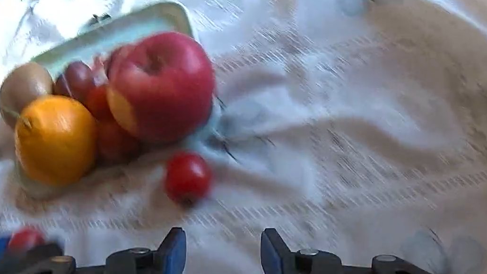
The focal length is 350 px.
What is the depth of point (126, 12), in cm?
33.7
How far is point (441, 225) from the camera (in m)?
0.185
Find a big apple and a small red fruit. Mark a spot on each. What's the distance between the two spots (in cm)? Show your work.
Big apple: pixel (161, 83), depth ~ 21.0 cm
Small red fruit: pixel (187, 171), depth ~ 22.6 cm
Gap across the image ~ 5.6 cm
Depth gap = 22.6 - 21.0 = 1.6 cm
Total distance = sqrt(gap across the image**2 + depth gap**2) = sqrt(5.6**2 + 1.6**2) = 5.8 cm
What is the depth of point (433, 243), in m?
0.182
